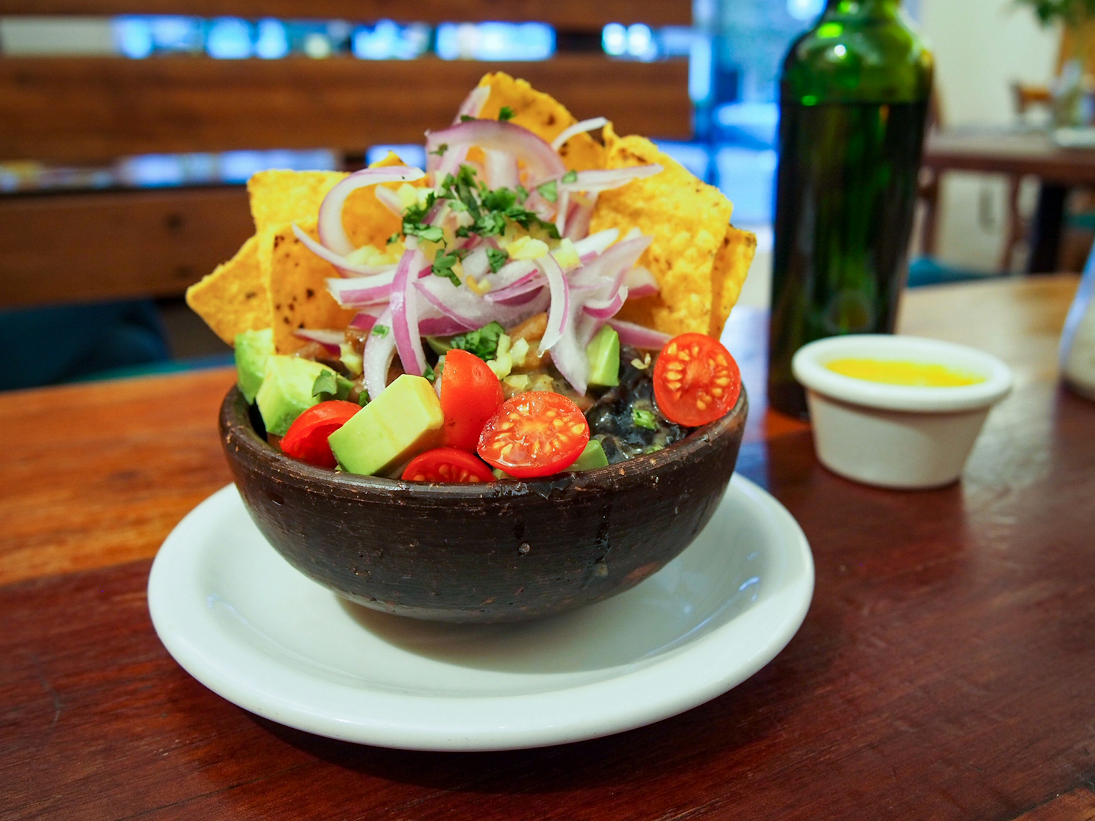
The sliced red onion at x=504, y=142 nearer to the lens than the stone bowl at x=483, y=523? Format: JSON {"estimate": false}
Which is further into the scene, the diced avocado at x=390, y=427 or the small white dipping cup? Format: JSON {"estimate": "small white dipping cup"}
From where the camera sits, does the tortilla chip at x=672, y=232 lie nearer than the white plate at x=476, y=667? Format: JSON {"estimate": false}
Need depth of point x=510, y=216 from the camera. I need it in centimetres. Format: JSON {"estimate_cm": 37.1}
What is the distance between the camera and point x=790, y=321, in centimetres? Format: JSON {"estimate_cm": 56.3}
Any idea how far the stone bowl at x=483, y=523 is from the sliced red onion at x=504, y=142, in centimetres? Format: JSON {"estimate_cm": 13.5}
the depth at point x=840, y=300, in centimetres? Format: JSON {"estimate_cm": 55.0}
